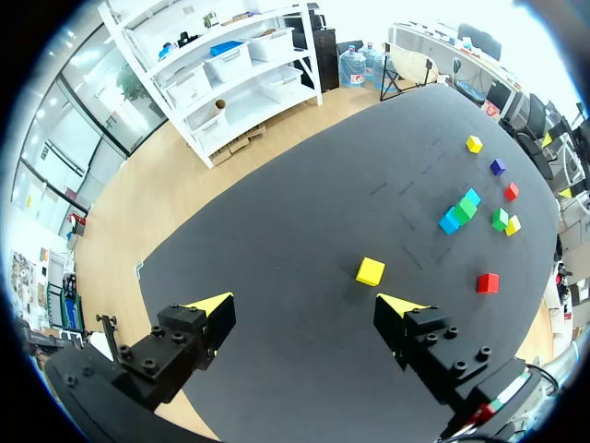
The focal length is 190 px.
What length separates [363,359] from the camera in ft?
0.725

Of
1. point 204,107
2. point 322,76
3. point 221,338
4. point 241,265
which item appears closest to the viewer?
point 221,338

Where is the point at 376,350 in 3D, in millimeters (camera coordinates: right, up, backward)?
(105, -180, -223)

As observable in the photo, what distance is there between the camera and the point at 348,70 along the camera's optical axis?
1405mm

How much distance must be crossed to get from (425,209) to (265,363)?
36.4cm

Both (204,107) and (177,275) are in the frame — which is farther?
(204,107)

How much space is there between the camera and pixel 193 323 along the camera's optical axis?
0.060 metres

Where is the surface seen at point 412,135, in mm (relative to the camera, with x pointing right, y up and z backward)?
(249, 207, -360)

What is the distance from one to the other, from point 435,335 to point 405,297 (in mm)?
224

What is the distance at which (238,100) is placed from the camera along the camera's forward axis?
1.456 metres

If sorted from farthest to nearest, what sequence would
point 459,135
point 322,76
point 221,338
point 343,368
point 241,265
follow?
point 322,76 > point 459,135 > point 241,265 > point 343,368 > point 221,338

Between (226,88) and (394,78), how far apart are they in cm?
140.6

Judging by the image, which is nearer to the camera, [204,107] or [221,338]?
[221,338]

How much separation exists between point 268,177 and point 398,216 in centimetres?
24.6

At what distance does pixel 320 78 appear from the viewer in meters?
1.437

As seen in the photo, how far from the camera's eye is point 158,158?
1.674 metres

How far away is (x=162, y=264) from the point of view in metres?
0.324

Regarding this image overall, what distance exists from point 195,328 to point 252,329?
235 mm

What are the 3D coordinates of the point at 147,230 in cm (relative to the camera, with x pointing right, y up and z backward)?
(-138.4, -4.2, -130.4)

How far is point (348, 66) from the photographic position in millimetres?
1367

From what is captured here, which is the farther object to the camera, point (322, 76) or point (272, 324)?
point (322, 76)

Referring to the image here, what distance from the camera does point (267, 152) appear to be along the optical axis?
4.564ft

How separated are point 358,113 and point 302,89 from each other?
135.7 centimetres
